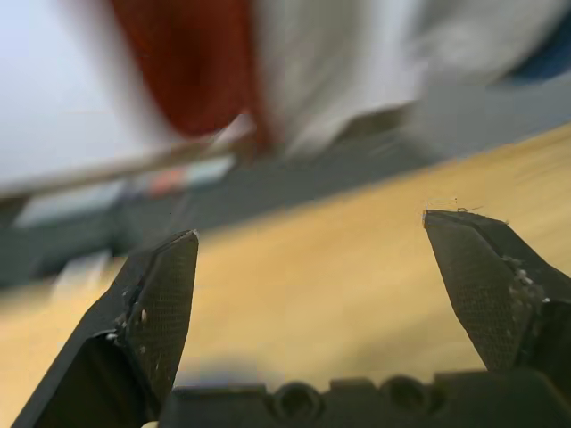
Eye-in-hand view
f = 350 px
- Can you tell how far pixel 546,366 is from the camera?
Options: 13.6 cm | 6.2 cm | 65.1 cm | 29.7 cm
- 6.2 cm
- Roughly how far is pixel 315,392 from pixel 152,336 in the actual scene?
Options: 3.4 cm | 6.0 cm | 1.9 cm | 1.1 cm
- 3.4 cm
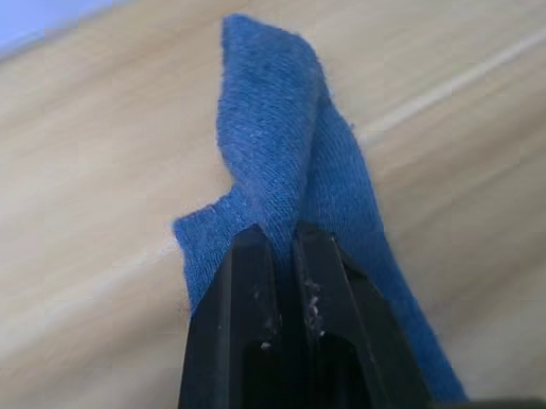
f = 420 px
- Can you tell how far pixel 380,351 is from the camera?
Options: 6.4 cm | 13.6 cm | 28.9 cm
- 6.4 cm
- Roughly how far is pixel 145,73 from pixel 212,332 in the actual scene?
Options: 12.1 cm | 7.2 cm
- 12.1 cm
